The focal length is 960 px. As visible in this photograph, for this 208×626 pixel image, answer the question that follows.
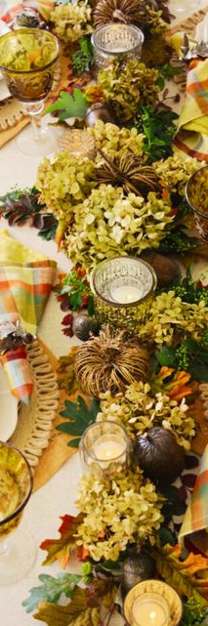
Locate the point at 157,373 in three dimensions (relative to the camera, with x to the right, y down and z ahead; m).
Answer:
(0.07, 0.08, 1.32)

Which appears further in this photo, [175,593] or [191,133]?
[191,133]

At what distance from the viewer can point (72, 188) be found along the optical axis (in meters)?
1.43

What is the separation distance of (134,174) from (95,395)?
0.38 metres

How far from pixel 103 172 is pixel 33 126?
34cm

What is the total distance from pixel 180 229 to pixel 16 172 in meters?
0.35

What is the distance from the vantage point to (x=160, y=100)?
1.78m

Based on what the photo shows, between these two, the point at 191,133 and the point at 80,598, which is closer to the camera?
the point at 80,598

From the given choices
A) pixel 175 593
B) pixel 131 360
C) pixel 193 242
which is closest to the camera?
pixel 175 593

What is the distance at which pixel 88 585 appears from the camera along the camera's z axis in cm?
113

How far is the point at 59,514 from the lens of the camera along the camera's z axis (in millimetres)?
1214

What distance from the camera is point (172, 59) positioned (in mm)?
1857

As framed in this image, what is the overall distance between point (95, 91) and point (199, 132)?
7.8 inches

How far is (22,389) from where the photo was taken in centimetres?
130

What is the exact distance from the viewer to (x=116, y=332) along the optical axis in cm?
131

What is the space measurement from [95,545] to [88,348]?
0.29 meters

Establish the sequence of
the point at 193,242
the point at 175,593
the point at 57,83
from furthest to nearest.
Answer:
1. the point at 57,83
2. the point at 193,242
3. the point at 175,593

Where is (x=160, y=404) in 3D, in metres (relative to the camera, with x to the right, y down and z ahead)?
(0.07, 0.12, 1.20)

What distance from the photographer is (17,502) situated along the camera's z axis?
1104 mm

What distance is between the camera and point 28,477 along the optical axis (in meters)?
1.09

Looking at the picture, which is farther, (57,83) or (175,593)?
(57,83)

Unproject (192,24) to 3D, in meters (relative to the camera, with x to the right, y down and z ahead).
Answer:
(0.18, -0.59, 1.95)

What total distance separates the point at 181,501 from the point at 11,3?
118 centimetres
